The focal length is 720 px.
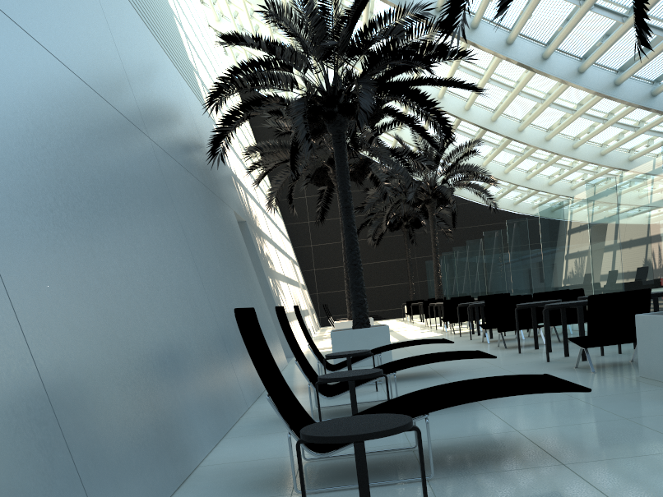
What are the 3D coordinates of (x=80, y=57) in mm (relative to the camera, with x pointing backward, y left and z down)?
(-6616, 2172, -1614)

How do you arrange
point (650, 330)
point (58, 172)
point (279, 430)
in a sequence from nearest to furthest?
point (58, 172), point (279, 430), point (650, 330)

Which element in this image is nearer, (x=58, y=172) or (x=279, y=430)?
(x=58, y=172)

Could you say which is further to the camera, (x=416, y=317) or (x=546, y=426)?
(x=416, y=317)

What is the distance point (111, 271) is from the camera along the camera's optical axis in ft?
16.6

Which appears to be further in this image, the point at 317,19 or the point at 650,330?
the point at 317,19

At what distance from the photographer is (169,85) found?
1203 cm

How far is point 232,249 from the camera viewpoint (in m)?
12.3

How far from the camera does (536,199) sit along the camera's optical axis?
3648cm

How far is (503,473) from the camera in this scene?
4.08 metres

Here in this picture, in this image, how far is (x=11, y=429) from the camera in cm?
286

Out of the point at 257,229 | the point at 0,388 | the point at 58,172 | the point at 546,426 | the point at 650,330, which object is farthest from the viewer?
the point at 257,229

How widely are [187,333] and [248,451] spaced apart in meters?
1.43

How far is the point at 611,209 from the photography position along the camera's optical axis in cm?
1214

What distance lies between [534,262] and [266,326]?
7.50 meters

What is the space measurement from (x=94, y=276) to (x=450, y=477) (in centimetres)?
258

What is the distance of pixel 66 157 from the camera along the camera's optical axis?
5074mm

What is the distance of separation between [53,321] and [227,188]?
455 inches

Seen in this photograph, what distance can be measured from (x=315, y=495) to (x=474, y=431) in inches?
72.0

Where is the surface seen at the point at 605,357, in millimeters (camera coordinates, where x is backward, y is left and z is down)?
(-9330, -3602, 1426)

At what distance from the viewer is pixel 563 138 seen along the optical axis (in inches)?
981

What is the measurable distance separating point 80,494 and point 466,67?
20.6m

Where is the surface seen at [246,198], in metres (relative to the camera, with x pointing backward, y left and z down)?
(-19.05, 2.19, -1.25)
